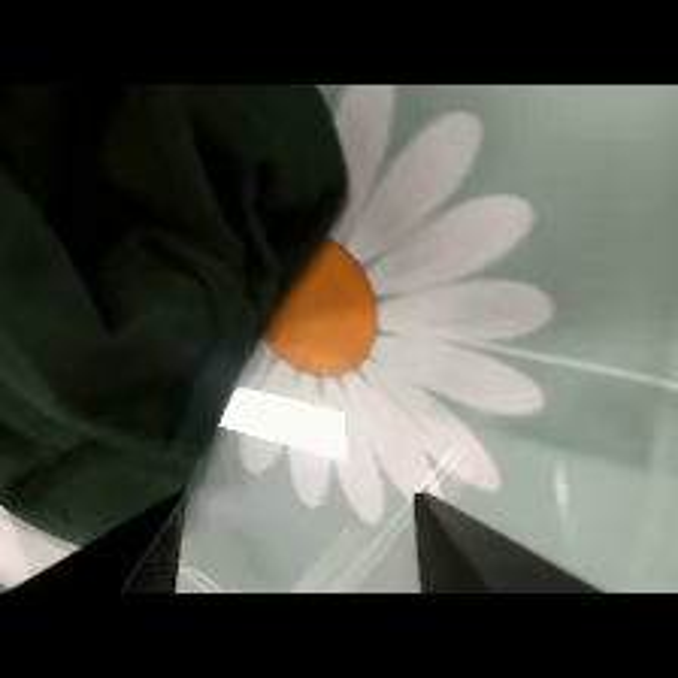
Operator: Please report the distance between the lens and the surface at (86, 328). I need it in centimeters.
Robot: 23.8 centimeters or so.
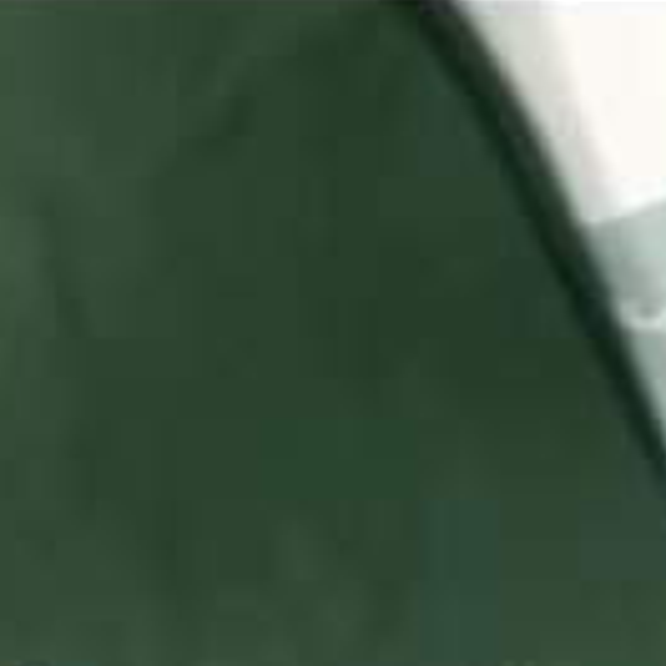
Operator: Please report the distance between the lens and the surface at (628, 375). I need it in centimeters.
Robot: 22.9 centimeters or so.
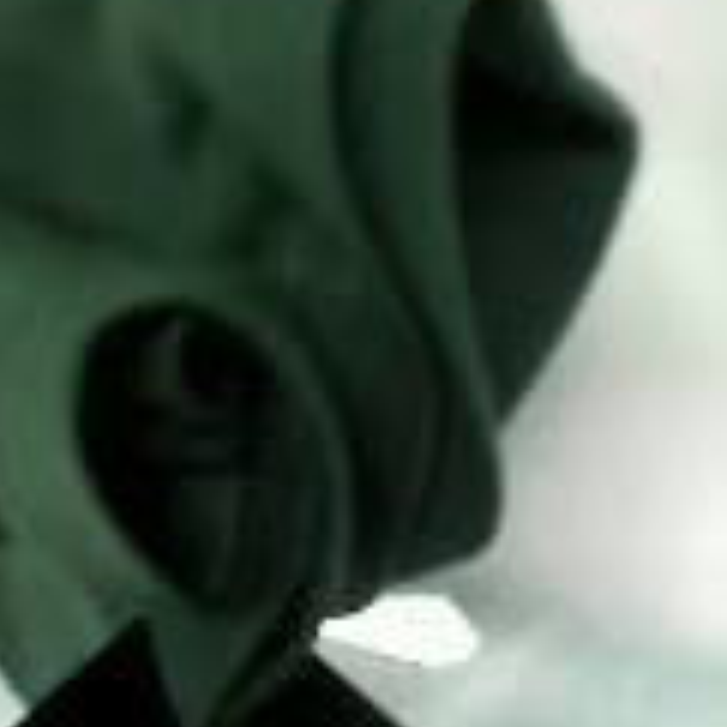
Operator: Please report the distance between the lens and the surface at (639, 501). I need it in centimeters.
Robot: 21.7 centimeters or so.
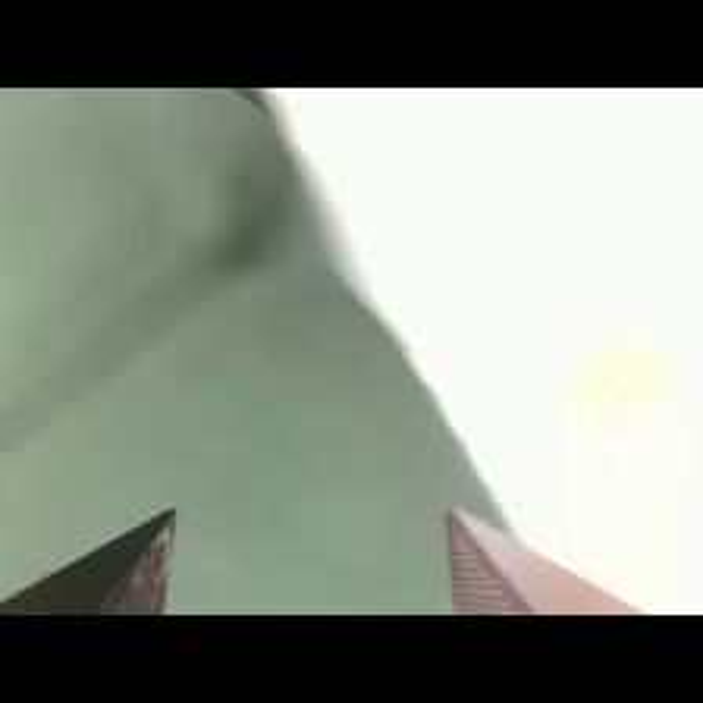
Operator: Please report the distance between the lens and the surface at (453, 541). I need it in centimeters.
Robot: 18.7 centimeters or so.
